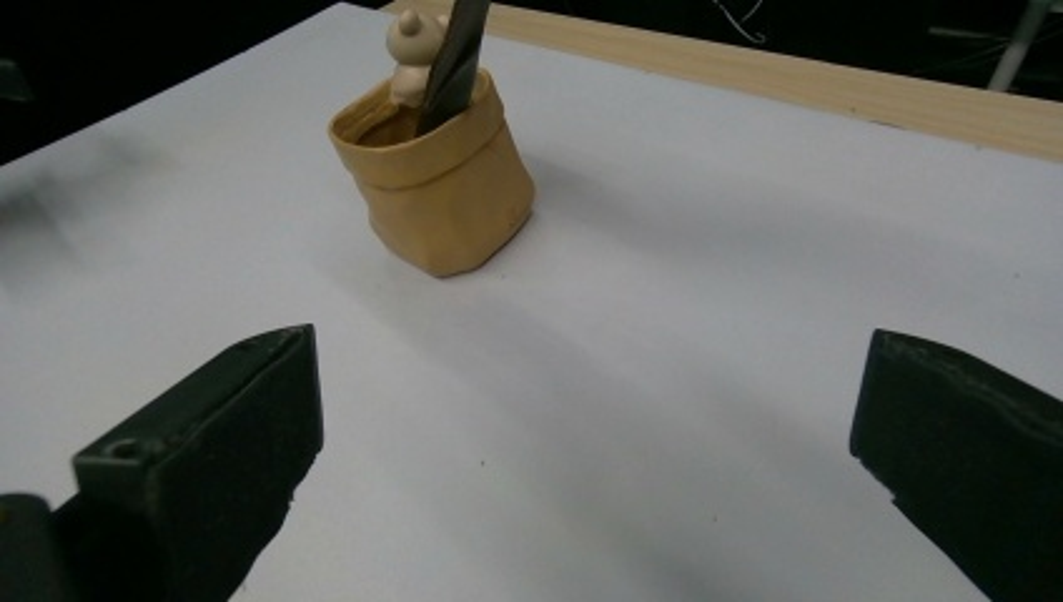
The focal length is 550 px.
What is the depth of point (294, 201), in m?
0.35
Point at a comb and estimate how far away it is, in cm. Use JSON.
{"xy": [455, 58], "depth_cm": 19.8}
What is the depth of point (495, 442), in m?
0.21
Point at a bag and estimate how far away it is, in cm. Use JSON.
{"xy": [434, 176], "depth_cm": 23.0}
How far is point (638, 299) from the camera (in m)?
0.24
